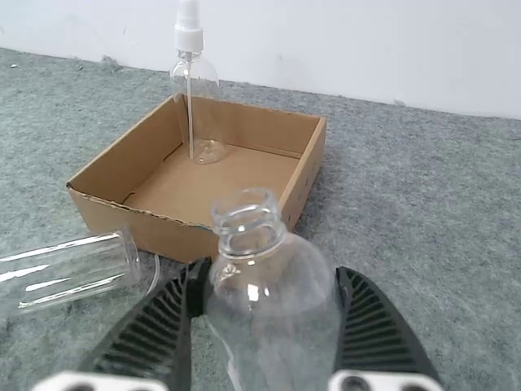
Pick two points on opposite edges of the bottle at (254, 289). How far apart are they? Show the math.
Actual size ≈ 4.1 cm
Opposite edges: (207, 289), (335, 289)
Size in pixels = 335 − 207 = 128 px
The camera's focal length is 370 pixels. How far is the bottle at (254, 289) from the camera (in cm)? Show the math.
Distance = focal length × actual size ÷ size in pixels = 370 × 4.1 ÷ 128 = 11.9 cm
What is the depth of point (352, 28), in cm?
41.8
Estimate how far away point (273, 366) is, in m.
0.12
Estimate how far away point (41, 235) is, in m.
0.31
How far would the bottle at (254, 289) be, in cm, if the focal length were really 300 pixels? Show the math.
Distance = focal length × actual size ÷ size in pixels = 300 × 4.1 ÷ 128 = 9.6 cm
